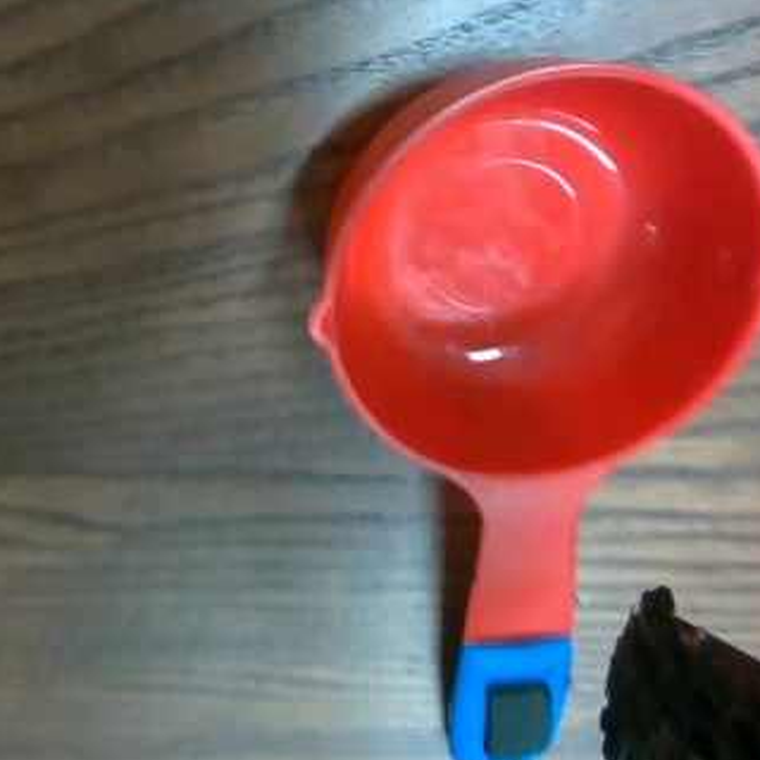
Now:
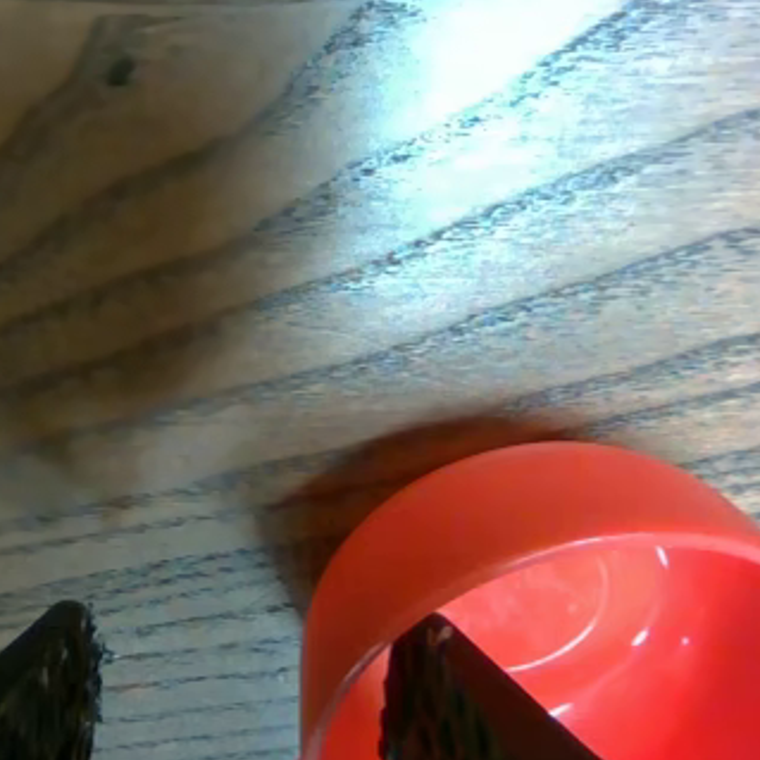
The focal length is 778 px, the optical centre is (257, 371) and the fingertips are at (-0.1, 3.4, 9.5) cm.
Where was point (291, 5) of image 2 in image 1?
out of view
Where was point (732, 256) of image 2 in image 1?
out of view
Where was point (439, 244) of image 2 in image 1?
out of view
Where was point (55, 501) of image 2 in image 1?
[136, 183]
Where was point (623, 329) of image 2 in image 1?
[604, 26]
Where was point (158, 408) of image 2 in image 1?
[222, 99]
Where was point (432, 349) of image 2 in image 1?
[446, 44]
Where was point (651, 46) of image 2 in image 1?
out of view
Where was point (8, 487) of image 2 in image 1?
[99, 171]
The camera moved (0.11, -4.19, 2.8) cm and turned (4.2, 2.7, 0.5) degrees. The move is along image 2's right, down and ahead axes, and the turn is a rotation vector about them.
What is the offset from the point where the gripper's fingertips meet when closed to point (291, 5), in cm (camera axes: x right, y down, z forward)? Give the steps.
Match in image 1: out of view, so can't triangulate
Estimated depth: about 9.2 cm
Right of the camera = (x - centre x) * depth / focal length = (291 - 257) * 9.2 / 778 = 0.4 cm
Down from the camera = (y - centre y) * depth / focal length = (5 - 371) * 9.2 / 778 = -4.3 cm
Offset = (right, down, depth) - fingertips = (0.4, -4.3, 9.2) - (-0.1, 3.4, 9.5) = (0.5, -7.7, -0.3) cm
Would closing now pinch that exact spot? no
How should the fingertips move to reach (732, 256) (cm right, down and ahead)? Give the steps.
Match in image 1: out of view, so can't triangulate
Estimated depth: about 10.1 cm
Right of the camera = (x - centre x) * depth / focal length = (732 - 257) * 10.1 / 778 = 6.2 cm
Down from the camera = (y - centre y) * depth / focal length = (256 - 371) * 10.1 / 778 = -1.5 cm
Offset = (right, down, depth) - fingertips = (6.2, -1.5, 10.1) - (-0.1, 3.4, 9.5) = (6.3, -4.9, 0.6) cm
Would closing now pinch that exact spot? no
